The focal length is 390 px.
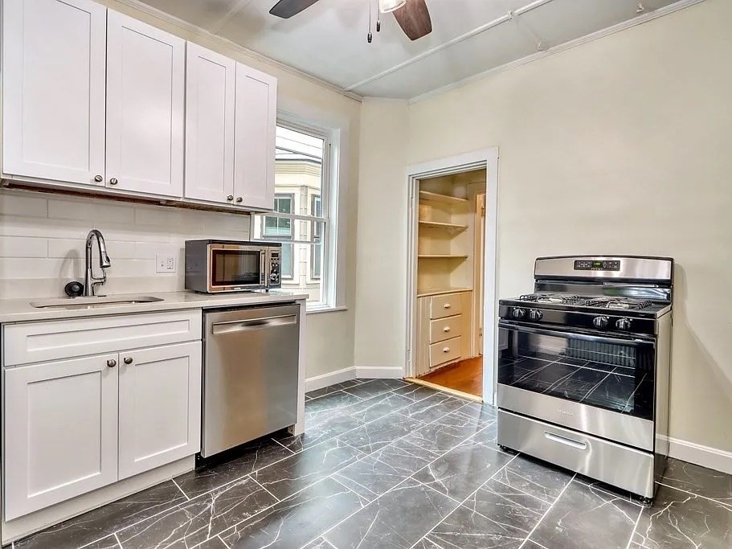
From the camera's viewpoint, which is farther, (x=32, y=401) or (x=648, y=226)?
(x=648, y=226)

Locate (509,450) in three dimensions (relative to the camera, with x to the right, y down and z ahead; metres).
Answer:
(0.88, 1.08, 2.42)

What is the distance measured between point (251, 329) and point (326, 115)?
212 cm

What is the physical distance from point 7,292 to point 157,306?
0.81 m

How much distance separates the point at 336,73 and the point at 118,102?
1.79m

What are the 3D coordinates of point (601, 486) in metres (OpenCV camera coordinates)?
(1.22, 1.10, 2.06)

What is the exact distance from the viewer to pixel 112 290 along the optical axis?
2.30 meters

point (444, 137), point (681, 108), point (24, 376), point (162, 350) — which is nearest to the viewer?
point (24, 376)

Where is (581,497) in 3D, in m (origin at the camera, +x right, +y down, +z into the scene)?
(1.07, 1.10, 1.97)

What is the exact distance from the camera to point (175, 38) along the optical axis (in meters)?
2.23

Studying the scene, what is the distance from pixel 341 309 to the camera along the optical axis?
11.9 ft

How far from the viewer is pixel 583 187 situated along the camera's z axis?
2.73m

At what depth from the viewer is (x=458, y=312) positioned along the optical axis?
438 cm

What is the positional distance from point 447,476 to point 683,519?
1.05 metres

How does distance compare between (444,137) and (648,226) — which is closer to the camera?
(648,226)

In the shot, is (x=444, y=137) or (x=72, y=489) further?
(x=444, y=137)

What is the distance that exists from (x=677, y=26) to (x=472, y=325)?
3.12 m

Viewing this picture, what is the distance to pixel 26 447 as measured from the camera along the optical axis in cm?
155

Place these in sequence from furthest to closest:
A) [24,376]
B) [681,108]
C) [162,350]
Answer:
[681,108]
[162,350]
[24,376]

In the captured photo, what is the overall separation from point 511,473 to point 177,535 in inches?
65.6

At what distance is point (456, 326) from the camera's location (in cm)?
437

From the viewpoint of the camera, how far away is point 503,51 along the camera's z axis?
114 inches

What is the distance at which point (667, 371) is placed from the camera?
2228 mm
